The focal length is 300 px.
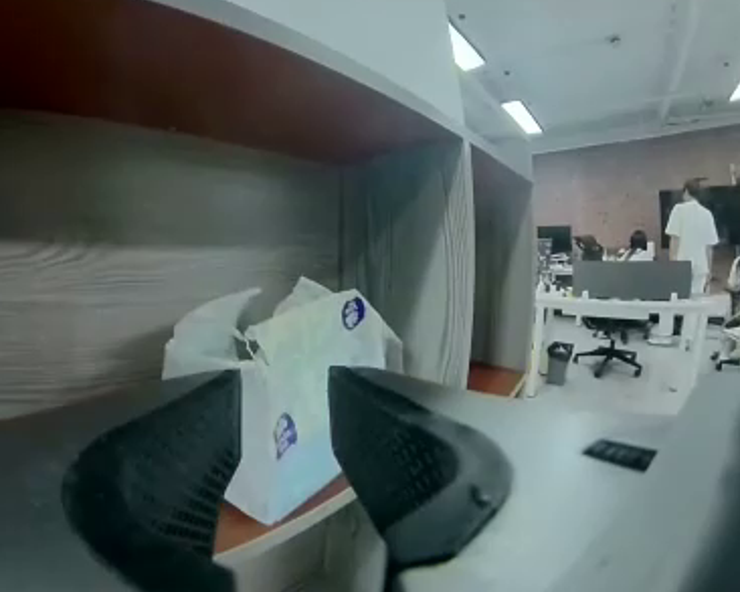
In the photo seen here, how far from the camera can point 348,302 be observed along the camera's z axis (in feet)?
0.708

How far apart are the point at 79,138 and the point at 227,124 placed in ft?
0.335

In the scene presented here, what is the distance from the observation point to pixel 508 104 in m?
2.988

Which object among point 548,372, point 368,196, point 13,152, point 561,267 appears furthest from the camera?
point 561,267

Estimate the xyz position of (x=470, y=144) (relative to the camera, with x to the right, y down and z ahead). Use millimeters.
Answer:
(86, -116, 228)

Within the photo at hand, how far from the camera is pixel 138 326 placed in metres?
0.177

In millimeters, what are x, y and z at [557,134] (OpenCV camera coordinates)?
(2883, -2155, 3950)

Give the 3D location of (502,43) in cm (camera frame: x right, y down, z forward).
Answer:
(134.0, -211.9, 213.8)

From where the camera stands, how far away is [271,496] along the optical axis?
0.414ft

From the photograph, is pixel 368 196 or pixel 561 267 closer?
pixel 368 196

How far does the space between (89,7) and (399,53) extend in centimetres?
44.5

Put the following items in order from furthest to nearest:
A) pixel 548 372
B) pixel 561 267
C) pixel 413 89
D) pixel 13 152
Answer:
pixel 561 267, pixel 548 372, pixel 413 89, pixel 13 152

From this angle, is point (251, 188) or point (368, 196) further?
point (368, 196)

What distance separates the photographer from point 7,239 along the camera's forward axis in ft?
0.326

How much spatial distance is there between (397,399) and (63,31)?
0.169 metres

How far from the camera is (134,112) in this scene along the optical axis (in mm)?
124

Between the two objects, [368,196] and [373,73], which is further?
[368,196]

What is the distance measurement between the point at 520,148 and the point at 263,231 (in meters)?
0.395

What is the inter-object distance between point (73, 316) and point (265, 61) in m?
0.195

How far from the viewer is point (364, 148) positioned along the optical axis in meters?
0.237

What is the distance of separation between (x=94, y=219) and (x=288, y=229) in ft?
0.525

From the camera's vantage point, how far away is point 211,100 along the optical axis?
0.410 ft

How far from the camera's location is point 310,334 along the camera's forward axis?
0.557 ft
